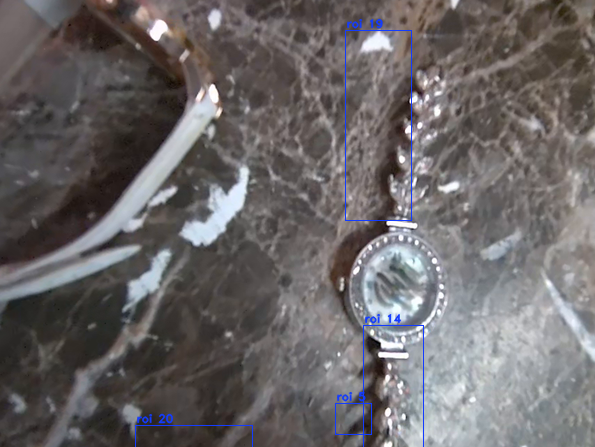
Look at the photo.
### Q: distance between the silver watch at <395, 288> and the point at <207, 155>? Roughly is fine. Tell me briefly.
~0.06 metres

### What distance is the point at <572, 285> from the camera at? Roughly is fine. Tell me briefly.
0.13 metres or so.

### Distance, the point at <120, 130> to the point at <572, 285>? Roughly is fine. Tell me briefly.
Best guess: 0.13 metres.

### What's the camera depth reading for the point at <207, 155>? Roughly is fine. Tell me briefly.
0.12 metres from the camera.

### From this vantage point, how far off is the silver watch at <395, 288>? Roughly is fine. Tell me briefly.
0.12 metres from the camera.

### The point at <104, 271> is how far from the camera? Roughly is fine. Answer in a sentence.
It's 0.11 metres away.

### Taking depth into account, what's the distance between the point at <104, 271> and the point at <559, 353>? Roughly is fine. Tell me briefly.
0.12 metres or so.

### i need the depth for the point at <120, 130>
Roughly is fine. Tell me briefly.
Close to 0.11 metres.

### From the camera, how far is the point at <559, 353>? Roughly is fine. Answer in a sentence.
The point at <559, 353> sits about 0.12 metres away.

